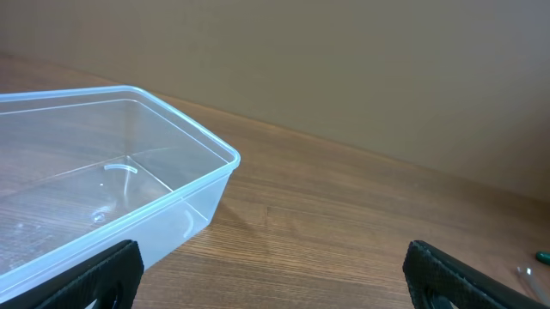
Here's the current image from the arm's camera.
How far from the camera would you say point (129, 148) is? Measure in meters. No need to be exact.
I'd say 0.37 meters.
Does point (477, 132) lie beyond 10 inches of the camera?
yep
